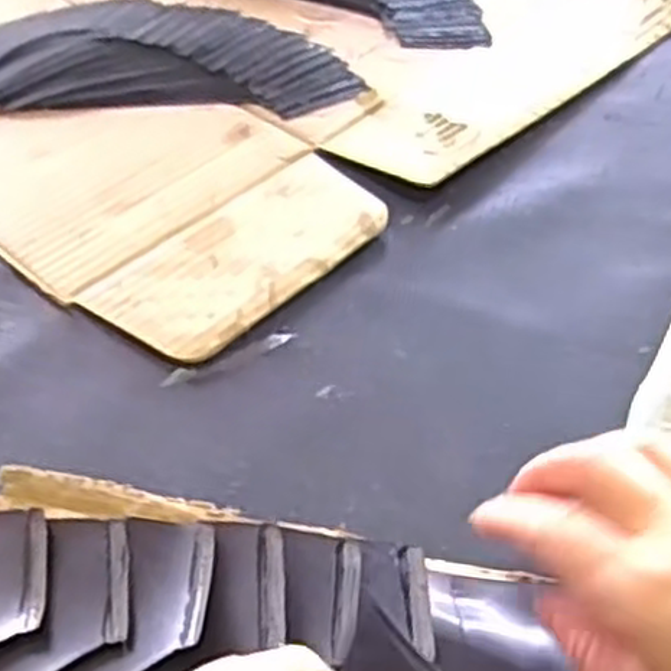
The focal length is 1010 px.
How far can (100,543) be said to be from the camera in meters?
0.360

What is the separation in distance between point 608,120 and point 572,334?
156mm

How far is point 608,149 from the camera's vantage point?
503 mm

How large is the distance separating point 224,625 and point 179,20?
0.395 metres

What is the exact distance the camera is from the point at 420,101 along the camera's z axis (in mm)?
532

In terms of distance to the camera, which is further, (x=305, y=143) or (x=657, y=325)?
(x=305, y=143)

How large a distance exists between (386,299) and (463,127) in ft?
0.394

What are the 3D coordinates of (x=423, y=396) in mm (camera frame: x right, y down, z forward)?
(36, 24, 403)

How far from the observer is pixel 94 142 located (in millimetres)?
546

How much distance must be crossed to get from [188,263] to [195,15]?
209mm

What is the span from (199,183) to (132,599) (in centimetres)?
23.6

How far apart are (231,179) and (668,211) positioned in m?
0.213

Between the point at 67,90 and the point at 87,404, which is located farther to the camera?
the point at 67,90

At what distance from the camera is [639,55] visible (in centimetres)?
55.2

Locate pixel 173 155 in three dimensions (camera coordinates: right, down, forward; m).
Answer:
(-0.081, -0.091, 0.530)

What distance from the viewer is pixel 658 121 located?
51.2cm

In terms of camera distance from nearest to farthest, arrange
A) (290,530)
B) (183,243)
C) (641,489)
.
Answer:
1. (641,489)
2. (290,530)
3. (183,243)

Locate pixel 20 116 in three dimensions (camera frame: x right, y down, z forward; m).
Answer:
(-0.167, -0.117, 0.569)

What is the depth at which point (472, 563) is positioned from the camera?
0.351 meters

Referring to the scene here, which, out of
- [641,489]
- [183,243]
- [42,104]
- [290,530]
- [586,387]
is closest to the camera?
[641,489]

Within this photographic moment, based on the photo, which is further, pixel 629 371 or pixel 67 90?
pixel 67 90

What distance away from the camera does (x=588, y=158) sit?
499 millimetres

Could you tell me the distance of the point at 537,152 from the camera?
1.661 feet
